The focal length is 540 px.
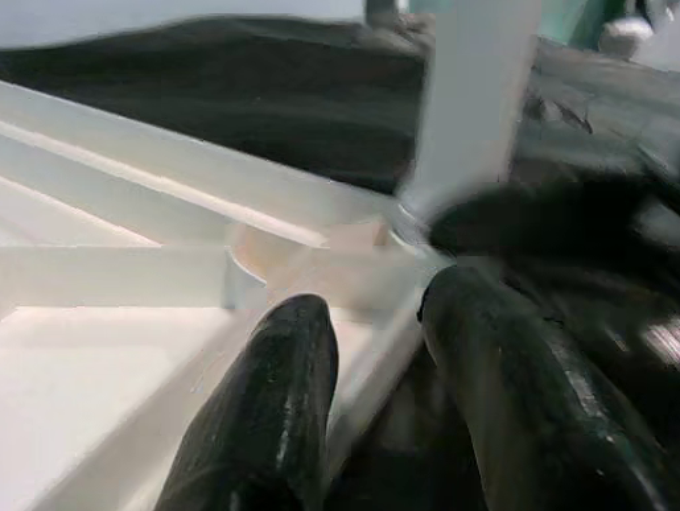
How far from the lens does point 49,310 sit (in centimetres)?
19.7

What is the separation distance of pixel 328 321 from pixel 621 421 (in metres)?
0.047

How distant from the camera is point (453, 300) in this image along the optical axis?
8.9 cm

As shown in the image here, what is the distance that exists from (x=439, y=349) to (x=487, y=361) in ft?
0.069

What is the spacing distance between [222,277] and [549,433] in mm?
152

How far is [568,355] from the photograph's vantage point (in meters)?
0.066

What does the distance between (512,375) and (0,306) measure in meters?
0.193

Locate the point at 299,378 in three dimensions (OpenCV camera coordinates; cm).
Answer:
(-0.5, 1.6, 7.0)

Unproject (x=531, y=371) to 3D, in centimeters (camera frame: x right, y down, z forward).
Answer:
(2.3, 1.4, 6.6)

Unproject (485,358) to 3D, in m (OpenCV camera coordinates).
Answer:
(0.020, 0.014, 0.074)

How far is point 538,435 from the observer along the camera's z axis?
0.201 ft

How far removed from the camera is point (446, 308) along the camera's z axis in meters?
0.090

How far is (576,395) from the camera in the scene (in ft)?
0.202

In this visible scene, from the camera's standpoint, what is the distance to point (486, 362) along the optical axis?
0.242 ft

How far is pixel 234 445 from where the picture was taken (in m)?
0.060

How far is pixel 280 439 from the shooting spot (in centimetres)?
6.2
